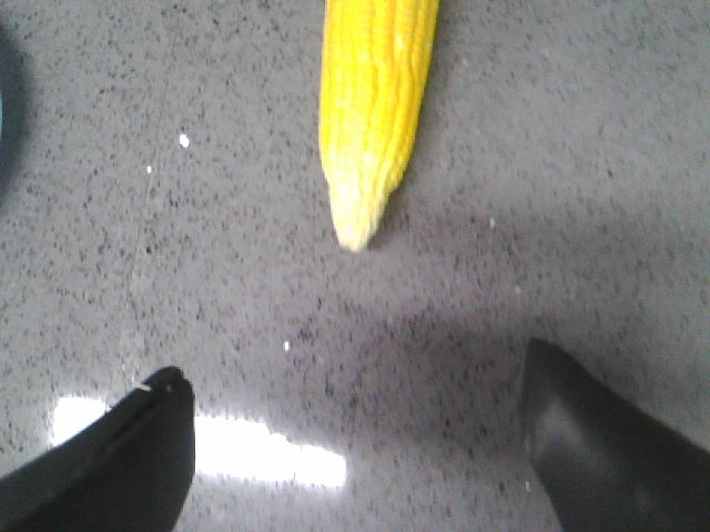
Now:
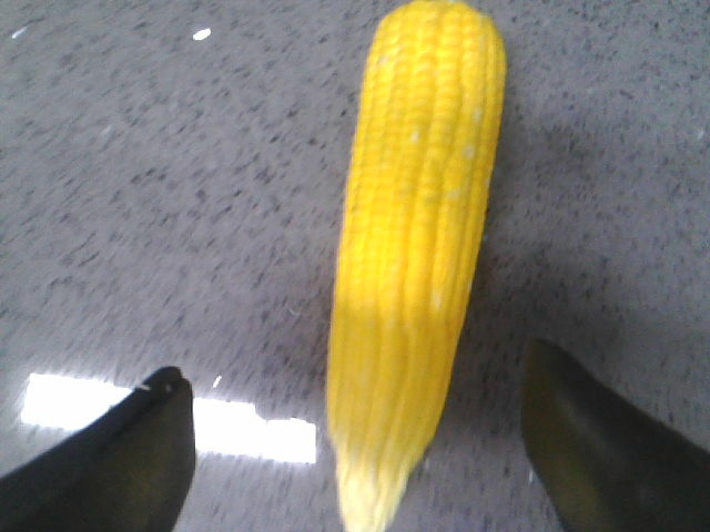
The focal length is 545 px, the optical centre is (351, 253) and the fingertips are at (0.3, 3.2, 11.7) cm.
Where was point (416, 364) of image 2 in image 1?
[385, 89]
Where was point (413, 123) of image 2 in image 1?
out of view
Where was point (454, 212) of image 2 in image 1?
out of view
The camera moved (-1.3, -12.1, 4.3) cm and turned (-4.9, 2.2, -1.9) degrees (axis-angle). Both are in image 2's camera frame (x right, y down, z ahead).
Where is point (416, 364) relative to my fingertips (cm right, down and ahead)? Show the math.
Same point in image 1: (385, 89)
Lens distortion: small
With the camera's turn undone = (385, 89) rotated by (4.9, -2.2, 1.9) degrees = (371, 38)
Shift in y = 38 - 364 = -326 px
Pixels from centre = 38 - 253 = -215 px
Depth = (focal length * move down - pixels from centre * move ahead) / shift = (545 * (-12.1) - (-215) * 4.3) / (-326) = (-6594.5 - (-924.5)) / (-326) = -5670 / (-326) = 17.4 cm
Right of the camera = (x - centre x) * depth / focal length = (416 - 351) * 17.4 / 545 = 2.1 cm
Down from the camera = (y - centre y) * depth / focal length = (364 - 253) * 17.4 / 545 = 3.5 cm
Offset = (right, down, depth) - fingertips = (2.1, 3.5, 17.4) - (0.3, 3.2, 11.7) = (1.8, 0.3, 5.7) cm
If I closed now, would that point be between the fingertips? no
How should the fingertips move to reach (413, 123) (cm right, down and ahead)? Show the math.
Same point in image 1: out of view, so can't triangulate
Depth ≈ 17.9 cm
Right of the camera = (x - centre x) * depth / focal length = (413 - 351) * 17.9 / 545 = 2.0 cm
Down from the camera = (y - centre y) * depth / focal length = (123 - 253) * 17.9 / 545 = -4.3 cm
Offset = (right, down, depth) - fingertips = (2.0, -4.3, 17.9) - (0.3, 3.2, 11.7) = (1.7, -7.5, 6.2) cm
If I closed now, would that point be between the fingertips? no
